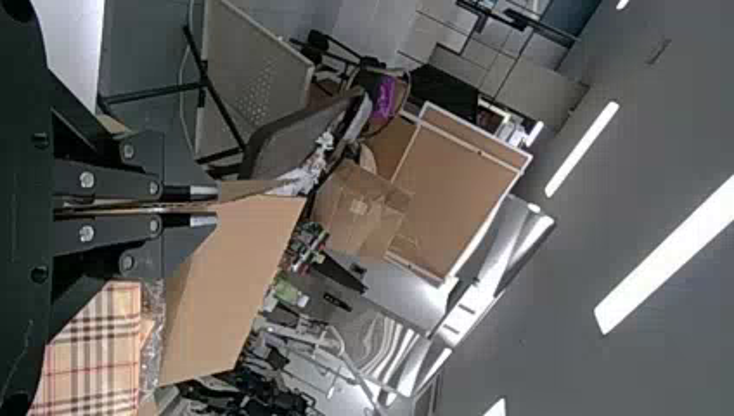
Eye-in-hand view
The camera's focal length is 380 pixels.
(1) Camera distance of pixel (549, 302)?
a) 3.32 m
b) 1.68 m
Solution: a) 3.32 m
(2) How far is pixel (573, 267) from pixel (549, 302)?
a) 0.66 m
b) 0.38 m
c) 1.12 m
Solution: b) 0.38 m
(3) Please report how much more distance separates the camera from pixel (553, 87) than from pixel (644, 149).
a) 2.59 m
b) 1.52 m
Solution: a) 2.59 m
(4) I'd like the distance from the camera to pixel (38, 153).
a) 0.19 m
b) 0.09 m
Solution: b) 0.09 m
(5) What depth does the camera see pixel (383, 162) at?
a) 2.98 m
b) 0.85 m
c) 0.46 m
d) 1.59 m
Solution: a) 2.98 m
